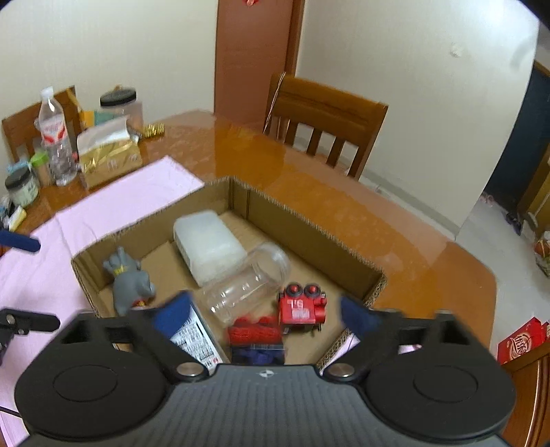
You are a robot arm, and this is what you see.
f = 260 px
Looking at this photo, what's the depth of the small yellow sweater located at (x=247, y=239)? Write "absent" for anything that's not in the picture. absent
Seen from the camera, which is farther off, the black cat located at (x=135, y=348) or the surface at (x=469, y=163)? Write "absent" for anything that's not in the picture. absent
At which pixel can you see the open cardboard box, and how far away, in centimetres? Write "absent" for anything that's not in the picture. (x=309, y=237), 31.2 centimeters
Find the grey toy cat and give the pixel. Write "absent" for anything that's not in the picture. (x=131, y=282)
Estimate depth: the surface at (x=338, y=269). 30.4 centimeters
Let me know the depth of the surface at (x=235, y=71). 153.2 centimeters
